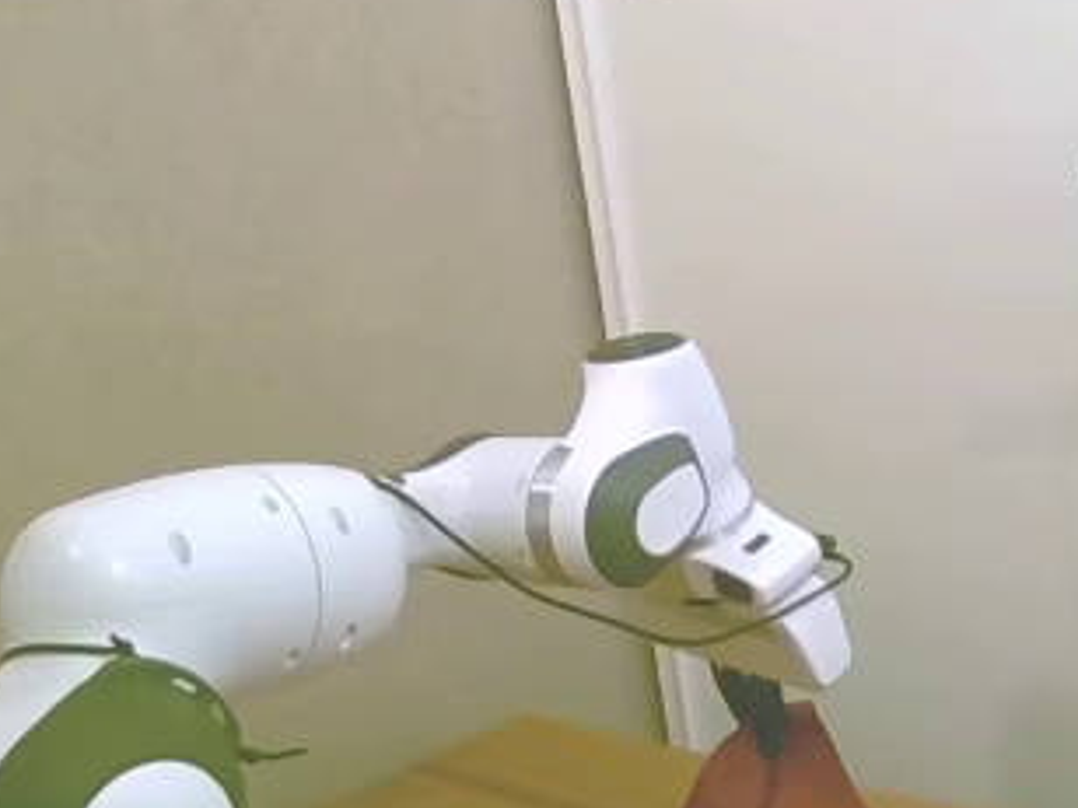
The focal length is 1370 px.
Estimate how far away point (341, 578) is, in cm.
63.4
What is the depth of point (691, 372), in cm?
88.0
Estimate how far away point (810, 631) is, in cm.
91.6
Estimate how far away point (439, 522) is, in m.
0.859
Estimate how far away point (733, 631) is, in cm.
97.0
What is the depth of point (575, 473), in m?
0.826
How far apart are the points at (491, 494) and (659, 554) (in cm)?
11.4
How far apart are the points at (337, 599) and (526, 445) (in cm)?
26.0
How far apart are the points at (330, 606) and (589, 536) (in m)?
0.213
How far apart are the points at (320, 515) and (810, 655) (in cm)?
38.4
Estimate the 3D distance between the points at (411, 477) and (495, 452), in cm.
5.9
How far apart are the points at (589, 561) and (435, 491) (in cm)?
11.3
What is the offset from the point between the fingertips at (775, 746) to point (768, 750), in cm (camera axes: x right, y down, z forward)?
-0.6, 0.1, -1.5
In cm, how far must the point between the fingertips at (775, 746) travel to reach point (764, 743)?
1.9
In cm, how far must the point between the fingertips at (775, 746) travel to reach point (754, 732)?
2.5
